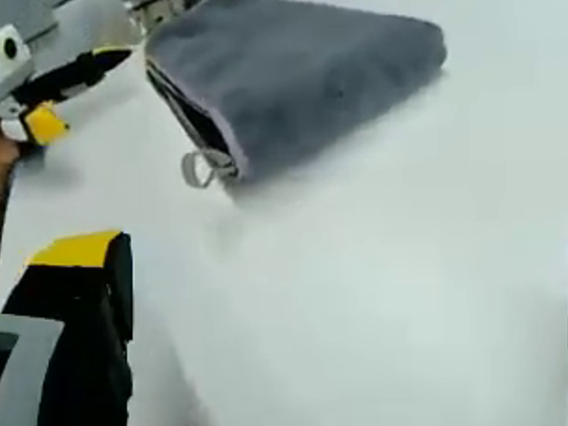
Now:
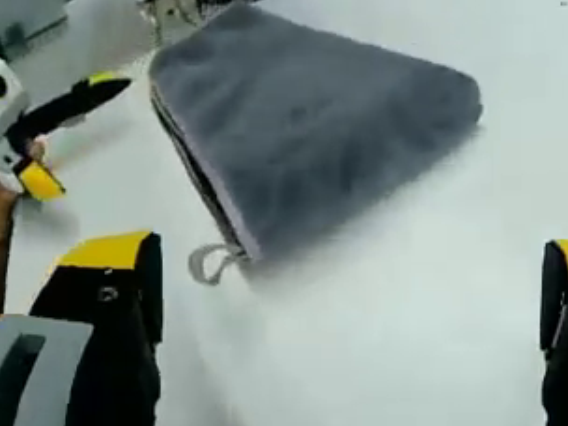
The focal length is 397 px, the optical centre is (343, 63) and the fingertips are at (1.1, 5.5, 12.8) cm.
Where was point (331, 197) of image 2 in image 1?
[313, 124]
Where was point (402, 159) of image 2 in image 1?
[376, 94]
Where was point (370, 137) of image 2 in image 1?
[348, 75]
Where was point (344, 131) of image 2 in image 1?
[325, 70]
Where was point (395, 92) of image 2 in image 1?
[370, 39]
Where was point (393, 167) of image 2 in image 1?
[368, 100]
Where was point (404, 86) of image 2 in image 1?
[378, 35]
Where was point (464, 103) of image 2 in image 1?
[430, 47]
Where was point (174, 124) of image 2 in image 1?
[169, 82]
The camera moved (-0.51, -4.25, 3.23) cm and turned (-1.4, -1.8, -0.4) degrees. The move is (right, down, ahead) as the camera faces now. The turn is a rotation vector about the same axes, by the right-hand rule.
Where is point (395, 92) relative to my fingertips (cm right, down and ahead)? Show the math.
Match in image 1: (370, 39)
Lens distortion: small
Without the rotation = (370, 39) rotated by (1.4, 1.8, 0.4) degrees = (383, 29)
Disparity in y = 29 - 92 = -63 px
Pixels from centre = 29 - 63 = -34 px
Depth = (focal length * move down - pixels from centre * move ahead) / disparity = (397 * (-4.25) - (-34) * 3.23) / (-63) = (-1687.25 - (-109.82)) / (-63) = -1577.43 / (-63) = 25.0 cm
Right of the camera = (x - centre x) * depth / focal length = (395 - 343) * 25.0 / 397 = 3.3 cm
Down from the camera = (y - centre y) * depth / focal length = (92 - 63) * 25.0 / 397 = 1.8 cm
From the fingertips = (right, down, depth) - fingertips = (3.3, 1.8, 25.0) - (1.1, 5.5, 12.8) = (2.2, -3.7, 12.2) cm
Between the fingers? no
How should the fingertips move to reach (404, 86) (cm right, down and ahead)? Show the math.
Match in image 1: (378, 35)
Lens distortion: small
Without the rotation = (378, 35) rotated by (1.4, 1.8, 0.4) degrees = (391, 25)
Disparity in y = 25 - 86 = -61 px
Pixels from centre = 25 - 63 = -38 px
Depth = (focal length * move down - pixels from centre * move ahead) / disparity = (397 * (-4.25) - (-38) * 3.23) / (-61) = (-1687.25 - (-122.74)) / (-61) = -1564.51 / (-61) = 25.6 cm
Right of the camera = (x - centre x) * depth / focal length = (404 - 343) * 25.6 / 397 = 3.9 cm
Down from the camera = (y - centre y) * depth / focal length = (86 - 63) * 25.6 / 397 = 1.5 cm
From the fingertips = (right, down, depth) - fingertips = (3.9, 1.5, 25.6) - (1.1, 5.5, 12.8) = (2.8, -4.0, 12.8) cm
Between the fingers? no
